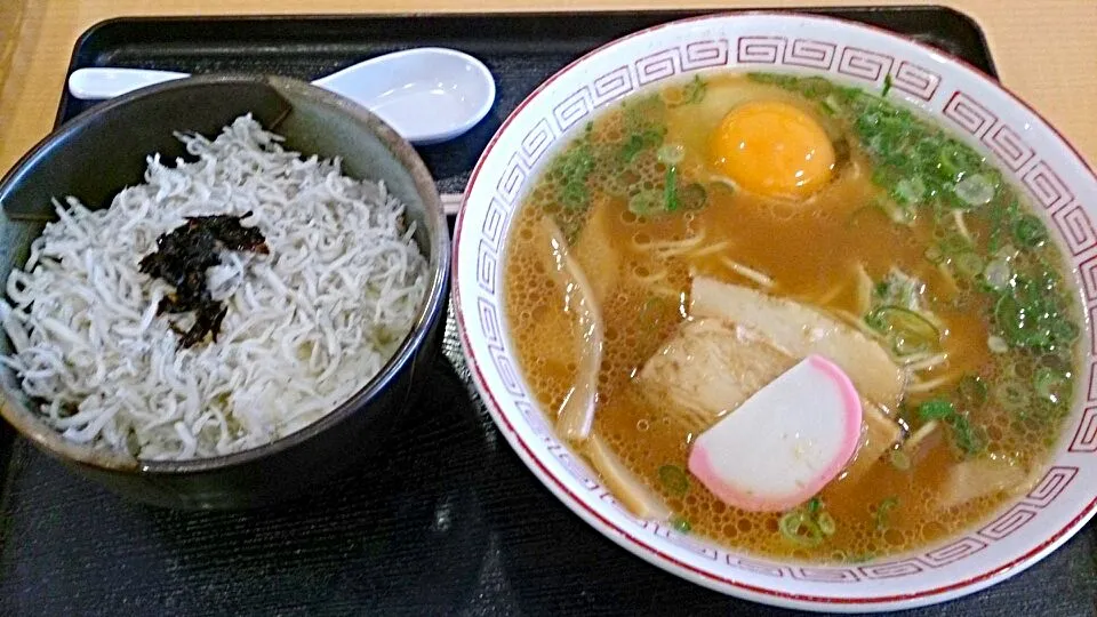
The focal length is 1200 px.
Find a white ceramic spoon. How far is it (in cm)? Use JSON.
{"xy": [374, 85], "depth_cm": 44.1}
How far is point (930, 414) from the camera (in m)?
0.350
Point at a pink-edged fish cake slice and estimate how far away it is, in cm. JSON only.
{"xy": [783, 440], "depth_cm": 33.6}
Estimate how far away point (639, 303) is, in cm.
37.3
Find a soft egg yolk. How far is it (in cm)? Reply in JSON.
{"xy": [773, 150], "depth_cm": 39.8}
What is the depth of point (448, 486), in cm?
35.6
